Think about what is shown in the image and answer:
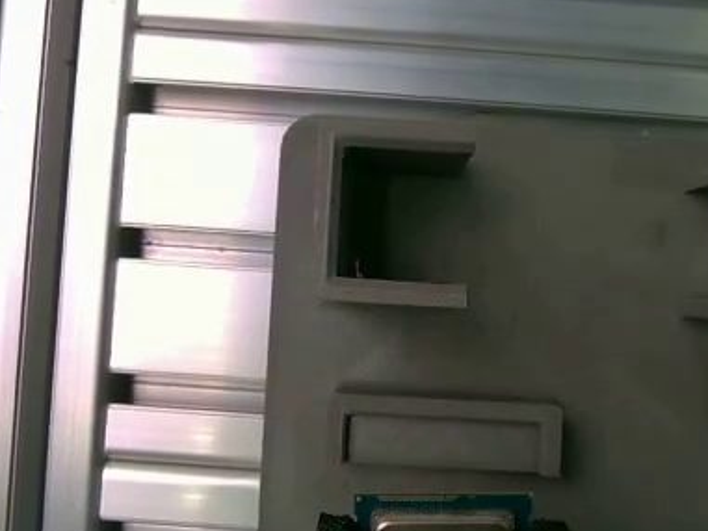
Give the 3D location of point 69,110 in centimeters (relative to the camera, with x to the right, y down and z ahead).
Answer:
(-7.9, -4.3, 20.8)

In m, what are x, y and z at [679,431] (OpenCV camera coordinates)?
(0.086, 0.044, 0.189)

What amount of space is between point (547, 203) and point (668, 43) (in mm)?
58

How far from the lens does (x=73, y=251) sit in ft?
0.673

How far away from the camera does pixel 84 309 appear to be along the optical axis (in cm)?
20.5

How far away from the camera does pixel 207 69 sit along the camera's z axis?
0.670 feet

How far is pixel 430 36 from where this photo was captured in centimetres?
20.1

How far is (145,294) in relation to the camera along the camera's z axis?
0.669 ft

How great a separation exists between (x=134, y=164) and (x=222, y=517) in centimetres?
9.9

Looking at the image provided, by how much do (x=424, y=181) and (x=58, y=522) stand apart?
0.136 m

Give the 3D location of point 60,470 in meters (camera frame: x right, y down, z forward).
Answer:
(-0.080, 0.056, 0.205)

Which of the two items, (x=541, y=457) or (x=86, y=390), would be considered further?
(x=86, y=390)

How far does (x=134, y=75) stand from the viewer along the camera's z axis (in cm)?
20.5

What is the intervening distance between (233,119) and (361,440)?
0.093 m

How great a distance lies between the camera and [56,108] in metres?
0.207

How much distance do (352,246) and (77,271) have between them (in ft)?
0.264

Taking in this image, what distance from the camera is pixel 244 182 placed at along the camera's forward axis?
0.202 metres

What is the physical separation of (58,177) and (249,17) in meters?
0.069

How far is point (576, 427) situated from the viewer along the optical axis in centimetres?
19.0

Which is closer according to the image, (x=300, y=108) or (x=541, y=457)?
(x=541, y=457)
